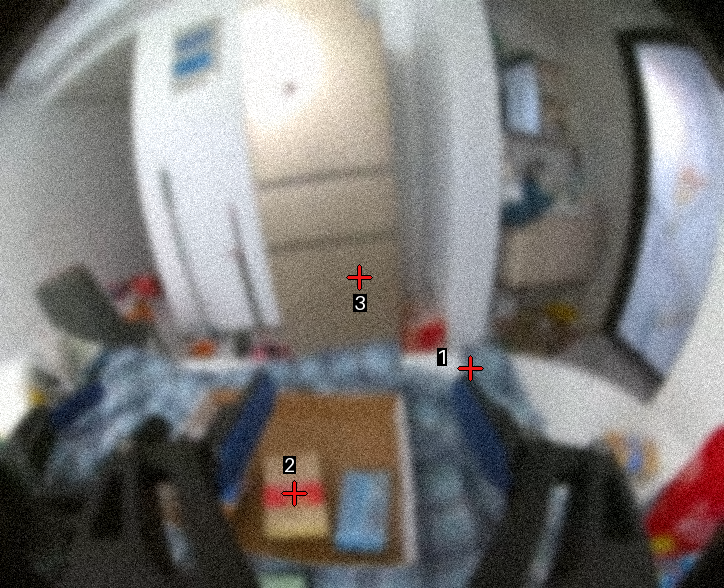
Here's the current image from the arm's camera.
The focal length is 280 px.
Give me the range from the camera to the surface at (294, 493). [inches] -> 8.0
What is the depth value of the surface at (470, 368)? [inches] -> 14.1
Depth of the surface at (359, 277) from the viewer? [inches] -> 43.3
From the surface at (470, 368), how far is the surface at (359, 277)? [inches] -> 30.7
